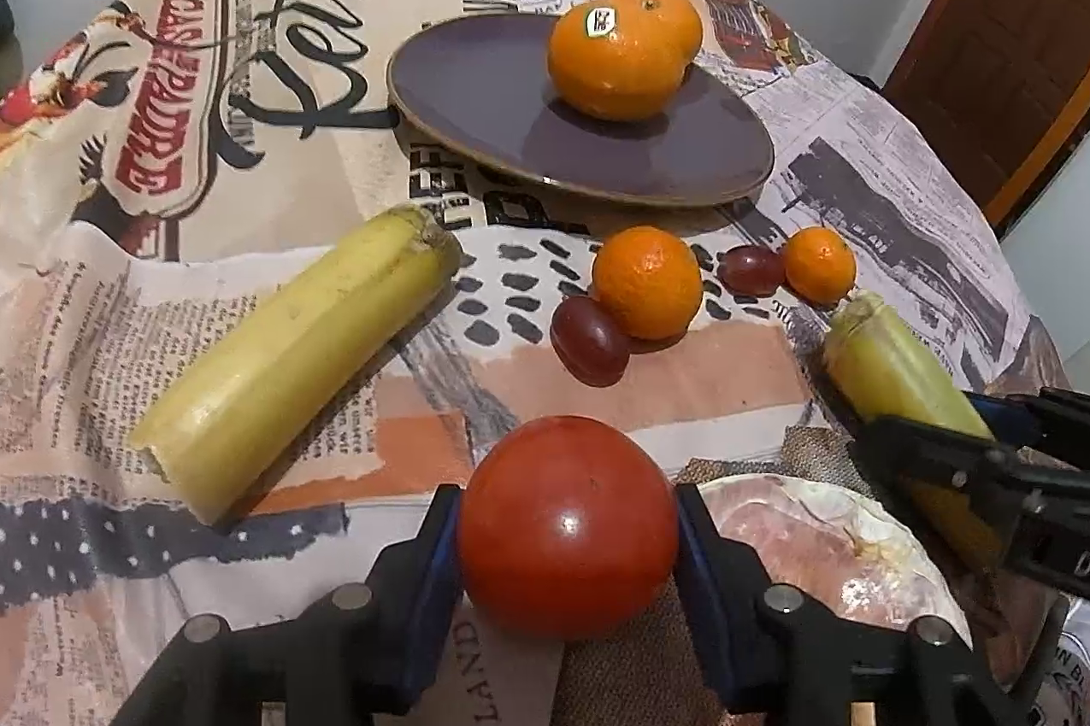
Query: Wider than 3.1 centimeters? I mean the tomato at [567, 531].
Result: Yes.
Query: Work out how far the tomato at [567, 531] is from the camera's viewpoint. Give it in centimetres. Roughly is fine. Digits only.
Result: 9
Query: Along the viewing direction, how far away is the purple plate (centimetres)? Roughly is fine. Digits only.
Result: 23
